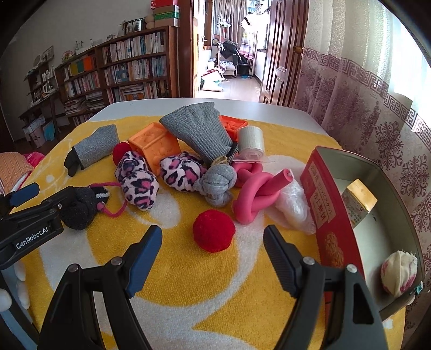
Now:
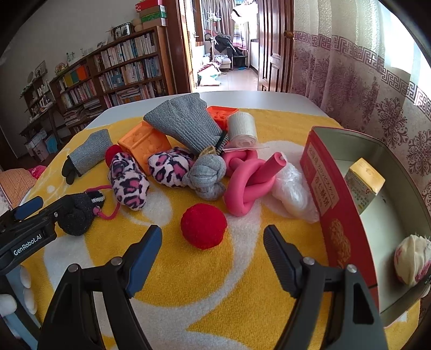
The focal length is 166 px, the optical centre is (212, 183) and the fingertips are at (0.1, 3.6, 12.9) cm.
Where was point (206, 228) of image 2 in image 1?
[219, 233]
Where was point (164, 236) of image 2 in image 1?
[170, 238]
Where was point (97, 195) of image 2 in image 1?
[101, 190]
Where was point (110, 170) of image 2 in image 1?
[119, 167]
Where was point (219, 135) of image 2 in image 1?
[230, 145]
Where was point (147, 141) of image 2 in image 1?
[159, 143]
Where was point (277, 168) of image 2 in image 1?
[284, 183]
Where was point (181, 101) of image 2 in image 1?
[198, 109]
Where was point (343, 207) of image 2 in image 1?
[339, 221]
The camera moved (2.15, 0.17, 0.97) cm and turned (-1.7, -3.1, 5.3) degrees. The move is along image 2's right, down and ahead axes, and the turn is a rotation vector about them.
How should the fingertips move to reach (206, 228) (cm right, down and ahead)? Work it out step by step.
In image 1: (219, 233)
Lens distortion: small
Corrected for the turn = (219, 233) rotated by (1.7, 3.1, -5.3) degrees = (232, 227)
Disparity in x = 232 − 206 = 26 px
Pixels from centre = 232 − 212 = 20 px
Depth = (focal length × move right − pixels from centre × move ahead) ÷ disparity = (166 × 2.15 − 20 × 0.97) ÷ 26 = (356.9 − 19.4) ÷ 26 = 337.5 ÷ 26 = 13.0 cm
Right of the camera = (x − centre x) × depth ÷ focal length = (206 − 212) × 13.0 ÷ 166 = -0.5 cm
Down from the camera = (y − centre y) × depth ÷ focal length = (228 − 183) × 13.0 ÷ 166 = 3.5 cm
From the fingertips = (right, down, depth) − fingertips = (-0.5, 3.5, 13.0) − (0.1, 3.6, 12.9) = (-0.6, -0.1, 0.1) cm
Between the fingers? yes
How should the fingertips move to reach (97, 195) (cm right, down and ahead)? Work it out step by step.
In image 1: (101, 190)
Lens distortion: too large to triangulate
Estimated depth ≈ 18.9 cm
Right of the camera ≈ -15.9 cm
Down from the camera ≈ 1.6 cm
From the fingertips = (right, down, depth) − fingertips = (-15.9, 1.6, 18.9) − (0.1, 3.6, 12.9) = (-16.0, -2.0, 6.0) cm
Between the fingers? no
